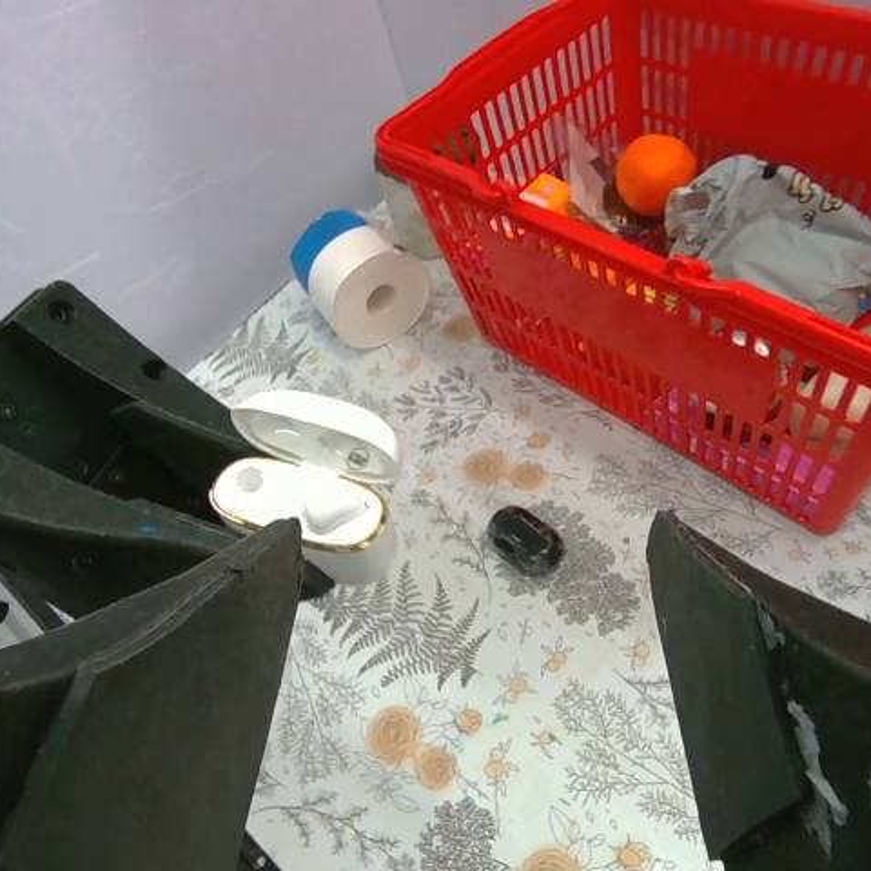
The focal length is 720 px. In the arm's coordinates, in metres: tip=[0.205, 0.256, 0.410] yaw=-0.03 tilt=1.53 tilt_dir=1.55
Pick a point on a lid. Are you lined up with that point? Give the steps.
Lid: pixel (302, 427)
Where the gripper would land if it went straight down: (610, 839)
Gap right in the image ~ -0.052 m
Gap up in the image ~ 0.047 m
Image right, in the arm's axes = (cos(yaw), sin(yaw)) = (cos(-0.03), sin(-0.03)) = (1.000, -0.030)
Image up, in the arm's axes = (-sin(yaw), cos(yaw)) = (0.030, 1.000)
Move = gap right * image right + gap up * image up = -0.052 * (1.000, -0.030) + 0.047 * (0.030, 1.000) = (-0.051, 0.049) m
Goal = tip + move = (0.205, 0.256) + (-0.051, 0.049) = (0.154, 0.305) m
Distance to move = sqrt((-0.051)**2 + 0.049**2) = 0.071 m
Lined up (within 0.02 m)? 0.071 >= 0.02, so no
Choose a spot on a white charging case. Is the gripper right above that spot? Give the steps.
White charging case: pixel (332, 452)
Where the gripper would land if it went straight down: (610, 839)
Gap right in the image ~ -0.047 m
Gap up in the image ~ 0.045 m
Image right, in the arm's axes = (cos(yaw), sin(yaw)) = (cos(-0.03), sin(-0.03)) = (1.000, -0.030)
Image up, in the arm's axes = (-sin(yaw), cos(yaw)) = (0.030, 1.000)
Move = gap right * image right + gap up * image up = -0.047 * (1.000, -0.030) + 0.045 * (0.030, 1.000) = (-0.046, 0.046) m
Goal = tip + move = (0.205, 0.256) + (-0.046, 0.046) = (0.159, 0.302) m
Distance to move = sqrt((-0.046)**2 + 0.046**2) = 0.065 m
Lined up (within 0.02 m)? 0.065 >= 0.02, so no
